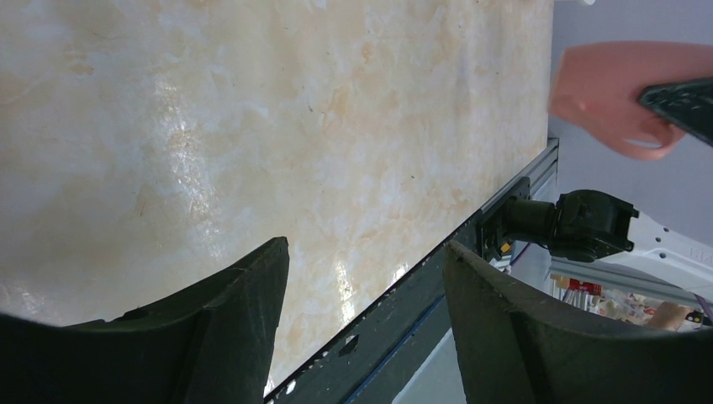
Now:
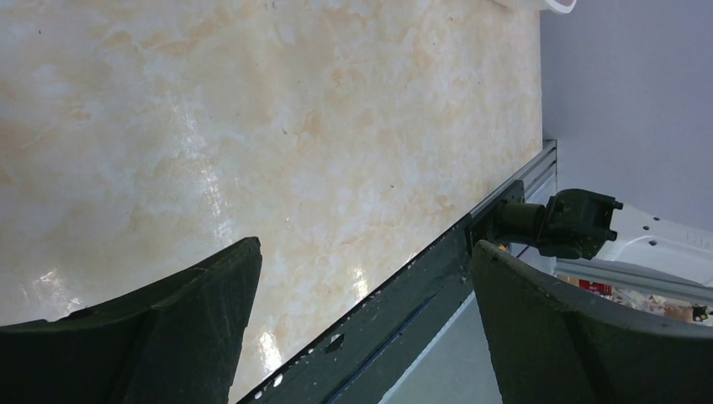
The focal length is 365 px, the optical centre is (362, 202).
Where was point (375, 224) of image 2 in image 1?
[394, 217]
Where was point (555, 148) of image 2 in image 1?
[557, 147]
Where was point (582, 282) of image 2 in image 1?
[573, 281]
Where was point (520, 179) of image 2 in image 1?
[527, 176]
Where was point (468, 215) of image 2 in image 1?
[479, 211]
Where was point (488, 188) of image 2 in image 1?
[498, 183]
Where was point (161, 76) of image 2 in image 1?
[179, 29]
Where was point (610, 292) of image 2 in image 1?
[600, 292]
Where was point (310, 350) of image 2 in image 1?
[325, 353]
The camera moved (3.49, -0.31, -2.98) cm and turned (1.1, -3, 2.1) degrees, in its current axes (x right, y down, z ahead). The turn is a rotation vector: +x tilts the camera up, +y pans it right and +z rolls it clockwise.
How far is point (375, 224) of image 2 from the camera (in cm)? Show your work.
Match in image 1: (394, 217)
Lens distortion: small
Without the rotation = (394, 217) rotated by (-1.1, 3, -2.1) degrees = (414, 223)
Shift in x = 414 - 375 = 39 px
Pixels from centre = 414 - 362 = 52 px
Depth = (focal length · move right - pixels from centre · move ahead) / shift = (365 · 3.49 - 52 · (-2.98)) / 39 = (1273.85 - (-154.96)) / 39 = 1428.81 / 39 = 36.6 cm
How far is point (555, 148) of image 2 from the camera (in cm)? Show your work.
Match in image 1: (557, 147)
Lens distortion: small
Without the rotation = (557, 147) rotated by (-1.1, 3, -2.1) degrees = (580, 145)
Shift in x = 580 - 555 = 25 px
Pixels from centre = 580 - 362 = 218 px
Depth = (focal length · move right - pixels from centre · move ahead) / shift = (365 · 3.49 - 218 · (-2.98)) / 25 = (1273.85 - (-649.64)) / 25 = 1923.49 / 25 = 76.9 cm
